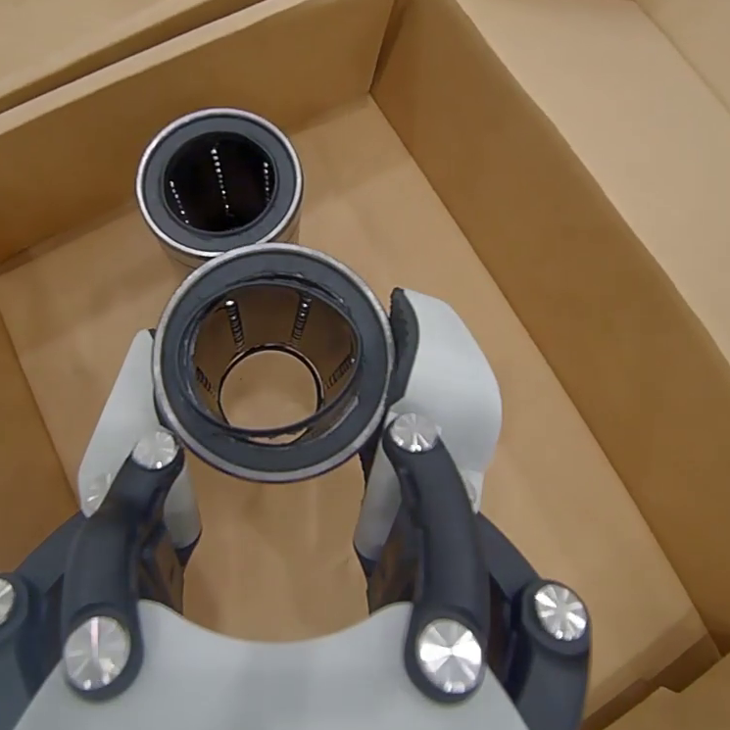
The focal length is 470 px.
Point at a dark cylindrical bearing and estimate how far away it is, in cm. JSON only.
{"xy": [220, 176], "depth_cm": 16.1}
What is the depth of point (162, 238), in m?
0.138
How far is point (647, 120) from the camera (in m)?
0.194
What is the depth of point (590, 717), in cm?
17.2
